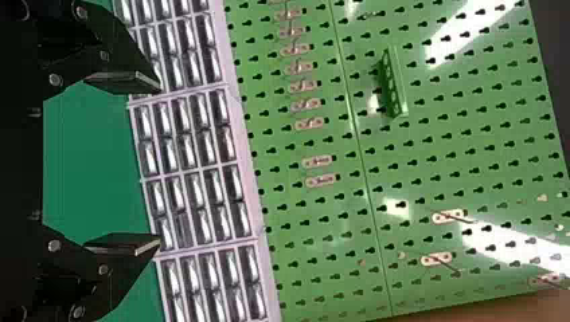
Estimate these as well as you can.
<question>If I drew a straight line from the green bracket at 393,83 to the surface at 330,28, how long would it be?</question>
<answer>About 0.226 meters apart.</answer>
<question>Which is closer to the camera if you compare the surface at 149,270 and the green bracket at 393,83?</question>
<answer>The nearer one is the surface at 149,270.</answer>
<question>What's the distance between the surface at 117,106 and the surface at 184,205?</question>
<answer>Roughly 0.246 meters in a straight line.</answer>
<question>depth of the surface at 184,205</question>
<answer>I'd say 0.610 meters.</answer>
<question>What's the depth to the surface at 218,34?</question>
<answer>Maybe 0.637 meters.</answer>
